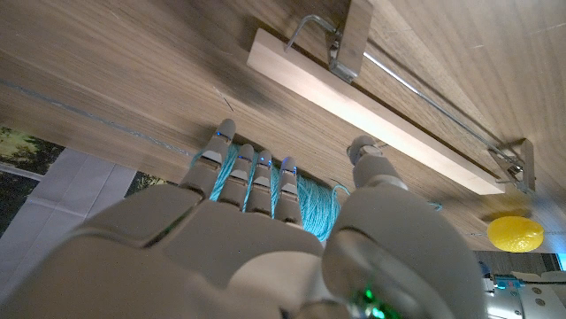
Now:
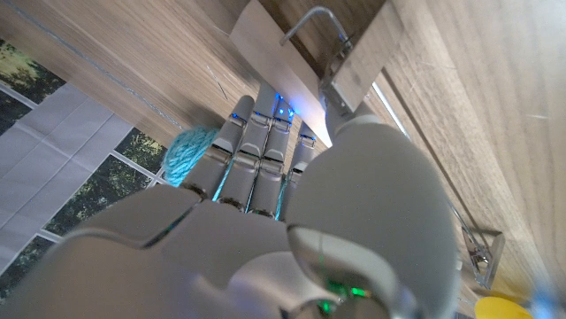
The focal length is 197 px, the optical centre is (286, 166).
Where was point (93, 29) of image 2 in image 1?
[101, 86]
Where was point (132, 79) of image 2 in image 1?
[138, 121]
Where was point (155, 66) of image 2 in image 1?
[163, 102]
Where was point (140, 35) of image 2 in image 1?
[149, 78]
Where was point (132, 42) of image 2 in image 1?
[141, 87]
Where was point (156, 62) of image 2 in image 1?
[164, 98]
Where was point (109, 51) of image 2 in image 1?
[116, 102]
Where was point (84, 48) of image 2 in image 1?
[90, 106]
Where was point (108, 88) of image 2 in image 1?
[111, 138]
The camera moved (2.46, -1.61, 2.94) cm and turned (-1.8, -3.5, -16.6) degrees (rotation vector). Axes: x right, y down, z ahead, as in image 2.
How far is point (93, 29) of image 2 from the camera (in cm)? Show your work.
Match in image 1: (101, 86)
Lens distortion: small, but non-square pixels can throw off triangulation
Estimated depth ≈ 16.3 cm
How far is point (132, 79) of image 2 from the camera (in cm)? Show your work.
Match in image 1: (138, 121)
Lens distortion: small, but non-square pixels can throw off triangulation
Estimated depth ≈ 20.0 cm
